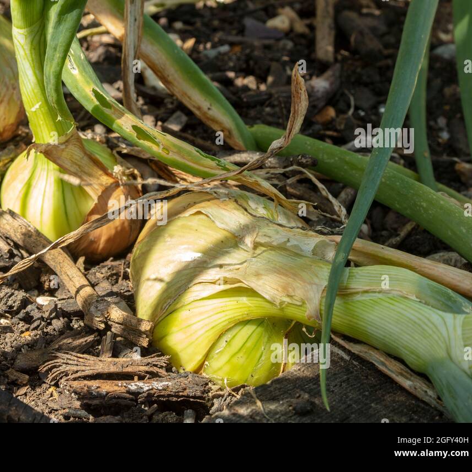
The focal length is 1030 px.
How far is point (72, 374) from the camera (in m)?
0.543
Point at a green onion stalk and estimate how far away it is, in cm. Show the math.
Position in the image: (422, 126)
Opposite edges: (424, 184), (427, 41)
Apparent size = √((427 - 424)² + (184 - 41)²) = 143 px
Actual size ≈ 8.8 cm
Depth = focal length · actual size / apparent size = 1030 · 8.8 / 143 = 63.4 cm
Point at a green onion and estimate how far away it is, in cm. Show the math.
Position in the image: (144, 132)
Opposite edges: (63, 74), (291, 205)
Apparent size = √((291 - 63)² + (205 - 74)²) = 263 px
Actual size ≈ 14.7 cm
Depth = focal length · actual size / apparent size = 1030 · 14.7 / 263 = 57.6 cm
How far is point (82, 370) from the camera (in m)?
0.543
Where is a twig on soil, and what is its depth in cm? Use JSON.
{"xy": [85, 228], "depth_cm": 54.3}
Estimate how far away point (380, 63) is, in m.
0.777
